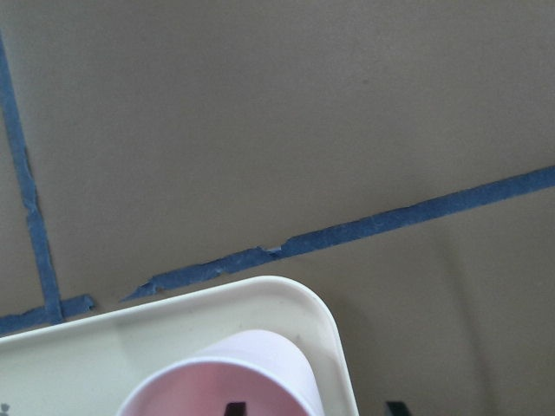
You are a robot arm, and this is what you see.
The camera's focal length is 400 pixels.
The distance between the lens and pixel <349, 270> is 0.206m.
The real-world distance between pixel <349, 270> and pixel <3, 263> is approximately 0.194m.
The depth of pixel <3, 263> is 0.228m.
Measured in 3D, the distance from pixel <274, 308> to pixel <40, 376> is 0.135m.
